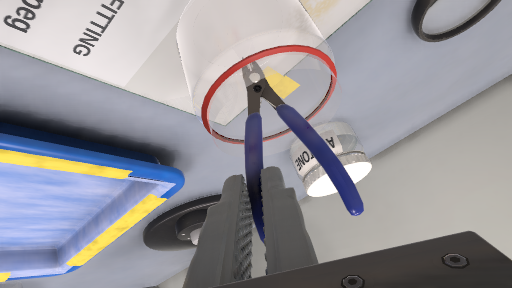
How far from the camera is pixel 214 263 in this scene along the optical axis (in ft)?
0.326

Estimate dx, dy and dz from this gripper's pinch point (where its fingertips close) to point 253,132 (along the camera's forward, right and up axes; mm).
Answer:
(14, -2, 34)

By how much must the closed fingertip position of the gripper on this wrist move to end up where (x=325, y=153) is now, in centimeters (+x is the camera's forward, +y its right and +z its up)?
(0.8, 4.3, 2.1)

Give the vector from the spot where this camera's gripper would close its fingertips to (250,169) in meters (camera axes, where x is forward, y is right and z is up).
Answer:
(0.004, -0.004, 0.012)

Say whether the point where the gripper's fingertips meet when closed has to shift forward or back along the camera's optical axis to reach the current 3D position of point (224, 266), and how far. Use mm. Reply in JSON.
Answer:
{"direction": "back", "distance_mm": 86}

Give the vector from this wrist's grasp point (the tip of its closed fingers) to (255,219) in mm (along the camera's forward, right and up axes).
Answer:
(-8, -1, -16)

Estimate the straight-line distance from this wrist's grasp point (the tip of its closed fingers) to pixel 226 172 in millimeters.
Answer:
231

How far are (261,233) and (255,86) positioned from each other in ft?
0.324

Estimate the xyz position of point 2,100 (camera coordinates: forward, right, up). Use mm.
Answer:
(214, -176, 30)

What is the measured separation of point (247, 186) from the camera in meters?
0.184

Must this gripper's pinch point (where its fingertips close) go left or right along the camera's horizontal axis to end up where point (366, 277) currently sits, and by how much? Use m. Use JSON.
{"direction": "right", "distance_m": 0.022}

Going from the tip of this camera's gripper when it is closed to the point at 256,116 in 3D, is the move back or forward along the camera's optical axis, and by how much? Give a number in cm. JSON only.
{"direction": "forward", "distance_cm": 1.9}

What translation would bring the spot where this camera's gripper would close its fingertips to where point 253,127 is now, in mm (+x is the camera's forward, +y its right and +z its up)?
(15, -2, 38)

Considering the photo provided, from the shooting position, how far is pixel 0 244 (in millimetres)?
372

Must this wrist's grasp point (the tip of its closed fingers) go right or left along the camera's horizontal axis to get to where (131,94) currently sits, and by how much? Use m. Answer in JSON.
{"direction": "left", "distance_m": 0.100}

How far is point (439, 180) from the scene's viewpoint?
0.472 meters

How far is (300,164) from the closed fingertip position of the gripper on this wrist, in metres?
0.202

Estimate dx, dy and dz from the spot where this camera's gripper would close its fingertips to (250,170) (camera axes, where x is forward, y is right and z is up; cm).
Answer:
(0.3, -0.4, 1.1)
